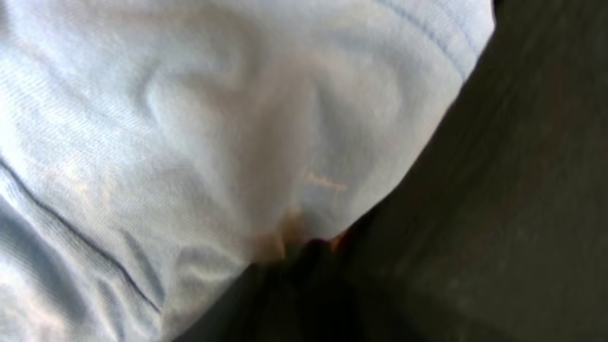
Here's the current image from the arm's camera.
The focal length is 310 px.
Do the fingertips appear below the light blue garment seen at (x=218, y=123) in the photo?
Yes
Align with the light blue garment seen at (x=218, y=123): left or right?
Left
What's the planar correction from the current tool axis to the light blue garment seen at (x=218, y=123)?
0.9 inches left and 1.8 inches up
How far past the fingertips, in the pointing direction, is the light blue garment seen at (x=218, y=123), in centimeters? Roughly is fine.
~1 centimeter
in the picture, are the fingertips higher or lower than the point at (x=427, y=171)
Lower
